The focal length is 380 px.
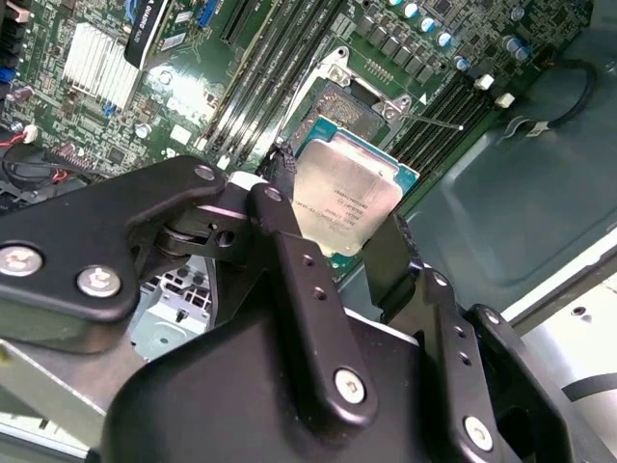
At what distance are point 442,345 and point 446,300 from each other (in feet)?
0.092

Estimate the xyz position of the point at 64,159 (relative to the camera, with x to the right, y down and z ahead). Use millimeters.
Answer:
(-193, -55, 300)

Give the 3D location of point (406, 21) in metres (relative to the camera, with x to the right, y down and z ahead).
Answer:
(0.064, -0.133, 0.243)

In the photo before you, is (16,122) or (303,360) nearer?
(303,360)

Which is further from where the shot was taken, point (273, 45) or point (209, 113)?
point (209, 113)

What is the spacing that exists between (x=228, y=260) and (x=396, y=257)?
2.48 inches

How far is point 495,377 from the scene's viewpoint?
0.104m

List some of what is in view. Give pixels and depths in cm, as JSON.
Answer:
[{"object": "cpu", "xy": [342, 198], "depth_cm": 15.1}, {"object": "socket", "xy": [352, 101], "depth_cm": 27.0}]

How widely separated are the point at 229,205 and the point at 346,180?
0.053 m

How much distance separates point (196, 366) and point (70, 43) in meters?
0.283

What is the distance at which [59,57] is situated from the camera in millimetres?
263

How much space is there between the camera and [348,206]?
0.500ft

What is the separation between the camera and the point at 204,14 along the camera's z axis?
24.5cm

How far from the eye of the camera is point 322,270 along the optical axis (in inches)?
3.55

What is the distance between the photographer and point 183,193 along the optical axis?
0.097 m

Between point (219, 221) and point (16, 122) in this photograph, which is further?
point (16, 122)

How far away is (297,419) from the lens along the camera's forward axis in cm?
6.3

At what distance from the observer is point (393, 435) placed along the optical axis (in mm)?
69
